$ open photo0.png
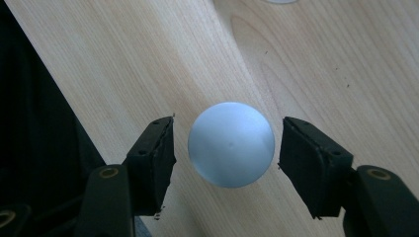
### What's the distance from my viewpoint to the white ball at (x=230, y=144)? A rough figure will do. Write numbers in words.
four inches

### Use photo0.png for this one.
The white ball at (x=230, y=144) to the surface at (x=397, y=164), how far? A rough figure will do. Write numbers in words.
five inches

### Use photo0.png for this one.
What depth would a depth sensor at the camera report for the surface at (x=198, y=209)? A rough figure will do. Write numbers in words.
six inches

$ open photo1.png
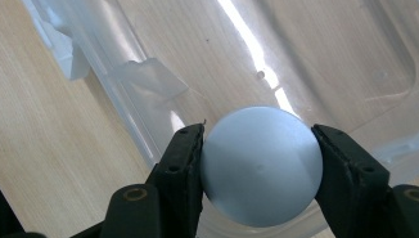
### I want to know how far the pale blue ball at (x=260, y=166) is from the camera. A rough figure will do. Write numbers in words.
three inches

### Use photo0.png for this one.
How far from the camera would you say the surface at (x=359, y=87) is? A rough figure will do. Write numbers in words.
six inches

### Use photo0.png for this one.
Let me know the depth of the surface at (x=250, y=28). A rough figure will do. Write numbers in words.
six inches

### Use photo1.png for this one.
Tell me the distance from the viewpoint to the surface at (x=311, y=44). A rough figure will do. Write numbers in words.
eight inches

